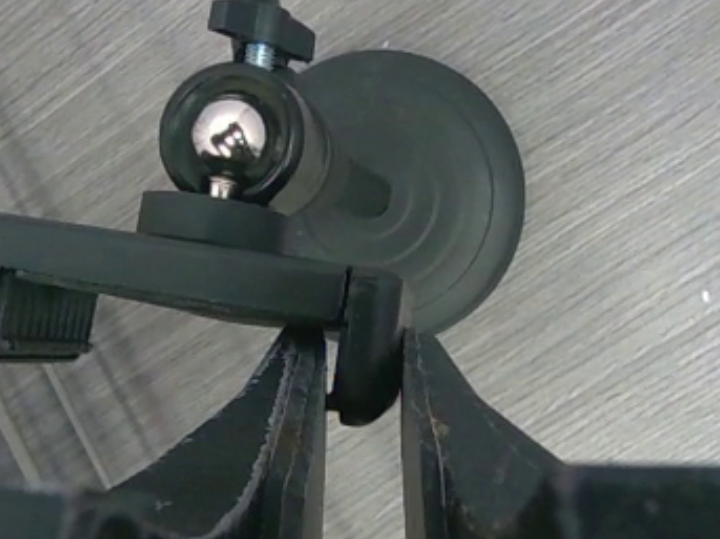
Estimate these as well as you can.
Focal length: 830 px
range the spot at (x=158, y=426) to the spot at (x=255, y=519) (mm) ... 284
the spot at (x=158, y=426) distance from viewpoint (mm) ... 337
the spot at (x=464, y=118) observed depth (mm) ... 297
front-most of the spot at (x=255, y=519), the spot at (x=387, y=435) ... spot at (x=255, y=519)
